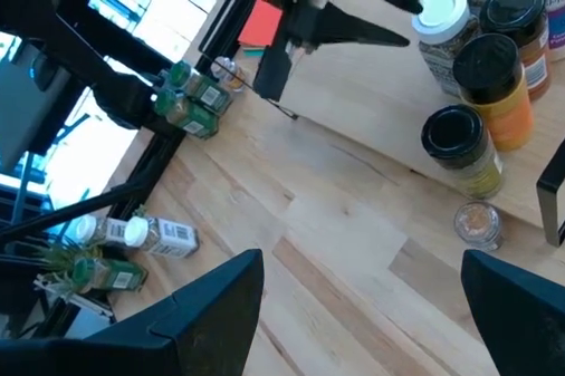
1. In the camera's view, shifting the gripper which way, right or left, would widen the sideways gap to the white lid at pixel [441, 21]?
left
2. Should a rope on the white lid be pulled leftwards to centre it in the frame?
yes
